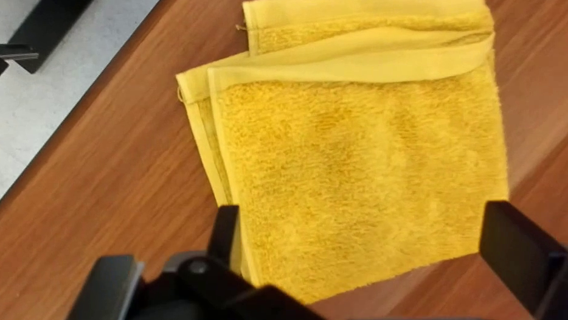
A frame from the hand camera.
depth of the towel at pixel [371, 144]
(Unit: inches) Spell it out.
eleven inches
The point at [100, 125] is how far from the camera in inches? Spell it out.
ten inches
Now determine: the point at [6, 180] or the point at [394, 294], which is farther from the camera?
the point at [6, 180]
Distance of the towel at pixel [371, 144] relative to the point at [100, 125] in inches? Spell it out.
six inches
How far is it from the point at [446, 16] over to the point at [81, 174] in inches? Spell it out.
nine inches
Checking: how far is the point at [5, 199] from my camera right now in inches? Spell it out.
eleven inches
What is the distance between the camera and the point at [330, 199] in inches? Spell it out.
eleven inches
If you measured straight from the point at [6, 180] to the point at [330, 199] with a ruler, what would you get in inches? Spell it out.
thirty-eight inches
